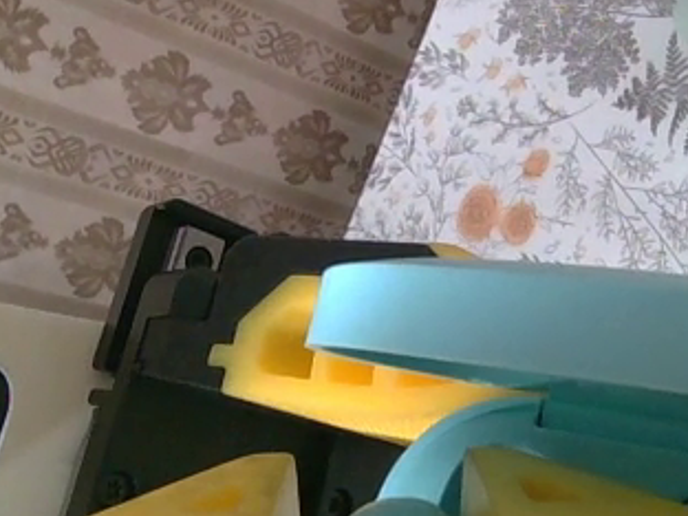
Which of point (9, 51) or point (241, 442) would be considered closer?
point (241, 442)

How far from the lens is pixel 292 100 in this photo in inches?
28.66

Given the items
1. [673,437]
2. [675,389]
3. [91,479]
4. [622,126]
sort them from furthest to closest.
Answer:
[622,126] → [91,479] → [673,437] → [675,389]

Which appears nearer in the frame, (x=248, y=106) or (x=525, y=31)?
(x=525, y=31)

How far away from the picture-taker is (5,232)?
65.6 cm

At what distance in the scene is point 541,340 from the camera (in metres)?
0.068

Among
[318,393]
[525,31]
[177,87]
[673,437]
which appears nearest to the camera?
[673,437]

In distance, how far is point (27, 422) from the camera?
14.9 centimetres

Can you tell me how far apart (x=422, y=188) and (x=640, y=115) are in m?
0.191

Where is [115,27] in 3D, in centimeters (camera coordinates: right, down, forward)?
(-17.3, -17.5, 64.4)

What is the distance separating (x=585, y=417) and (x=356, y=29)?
2.215 feet

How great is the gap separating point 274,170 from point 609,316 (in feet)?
2.250

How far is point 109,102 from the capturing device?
660mm

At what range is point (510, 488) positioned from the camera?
0.082m

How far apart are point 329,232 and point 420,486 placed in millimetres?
689

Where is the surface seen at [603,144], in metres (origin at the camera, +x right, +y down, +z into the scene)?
(0.152, -0.067, 0.498)

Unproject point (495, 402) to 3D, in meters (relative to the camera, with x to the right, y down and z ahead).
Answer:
(0.018, 0.016, 0.101)

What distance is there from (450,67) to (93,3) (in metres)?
0.272

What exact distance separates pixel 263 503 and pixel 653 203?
0.419m

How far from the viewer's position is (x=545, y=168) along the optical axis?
1.743ft

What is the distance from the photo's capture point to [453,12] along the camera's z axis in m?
0.654

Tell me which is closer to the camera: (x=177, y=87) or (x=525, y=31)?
(x=525, y=31)

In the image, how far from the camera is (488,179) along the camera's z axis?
0.575 metres
